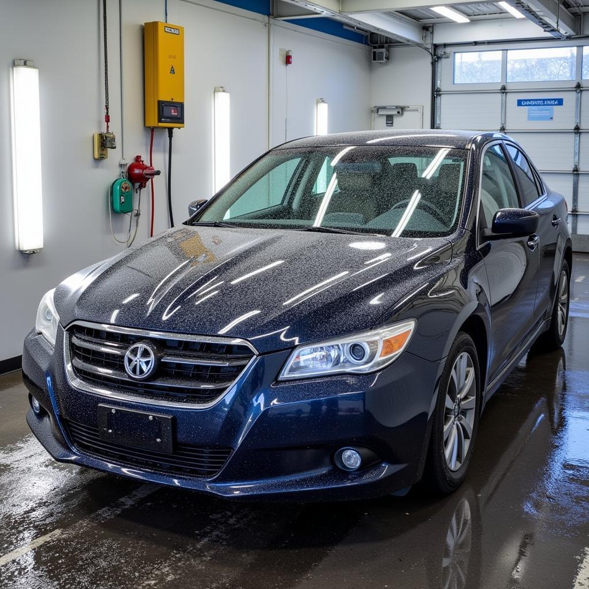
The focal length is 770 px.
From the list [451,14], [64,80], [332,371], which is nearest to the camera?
[332,371]

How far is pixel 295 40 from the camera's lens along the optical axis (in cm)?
925

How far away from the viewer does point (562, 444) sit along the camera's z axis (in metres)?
3.55

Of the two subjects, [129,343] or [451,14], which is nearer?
[129,343]

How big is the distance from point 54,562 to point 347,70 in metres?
9.48

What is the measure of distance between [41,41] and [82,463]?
3787 millimetres

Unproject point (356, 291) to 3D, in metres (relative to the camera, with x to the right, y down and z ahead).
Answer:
(0.21, -0.01, 2.56)

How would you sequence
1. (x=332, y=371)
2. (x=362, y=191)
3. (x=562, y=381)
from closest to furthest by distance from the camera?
1. (x=332, y=371)
2. (x=362, y=191)
3. (x=562, y=381)

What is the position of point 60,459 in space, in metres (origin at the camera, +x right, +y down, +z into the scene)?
(-0.81, 0.57, 2.68)

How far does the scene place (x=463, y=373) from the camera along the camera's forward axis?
2912 mm

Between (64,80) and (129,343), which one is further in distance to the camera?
(64,80)

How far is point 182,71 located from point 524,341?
4.01 meters

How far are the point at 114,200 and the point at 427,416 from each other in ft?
13.9

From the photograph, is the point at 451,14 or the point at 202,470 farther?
the point at 451,14

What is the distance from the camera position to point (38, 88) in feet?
17.4

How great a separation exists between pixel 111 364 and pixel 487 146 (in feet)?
6.86

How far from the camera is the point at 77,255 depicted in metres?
5.93

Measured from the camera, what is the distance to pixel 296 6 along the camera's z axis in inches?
339

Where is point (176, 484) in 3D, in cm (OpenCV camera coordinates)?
(-37, 60, 243)

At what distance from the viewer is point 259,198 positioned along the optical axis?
3709 millimetres

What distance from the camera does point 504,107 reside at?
11359 mm

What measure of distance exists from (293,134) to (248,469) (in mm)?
7466

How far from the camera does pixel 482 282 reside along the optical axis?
3.09 m
